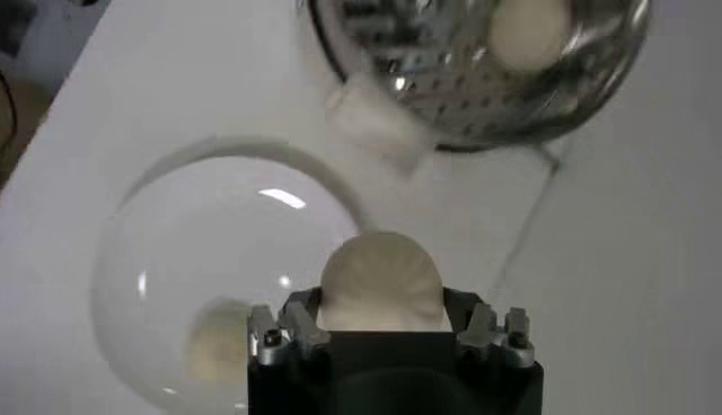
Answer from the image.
I want to know how far the surface at column 704, row 389 is from the surface at column 575, row 144. Reply in plain English.
~0.454 meters
The surface at column 237, row 214 is how far from the camera? Reply in plain English.
About 0.449 meters.
Length of the straight line joining the surface at column 113, row 137 and the surface at column 106, row 325? Reply in plain English.
Close to 0.214 meters.
Please compute the straight-line distance between the surface at column 397, row 222 and the surface at column 237, row 214. Reply in plain English.
They're about 0.212 meters apart.
Which is closer to the camera if you compare the surface at column 106, row 325 and the surface at column 680, row 87? Reply in plain English.
The surface at column 106, row 325 is closer to the camera.
Range to the surface at column 575, row 144? Reply in plain English.
Roughly 0.545 meters from the viewpoint.
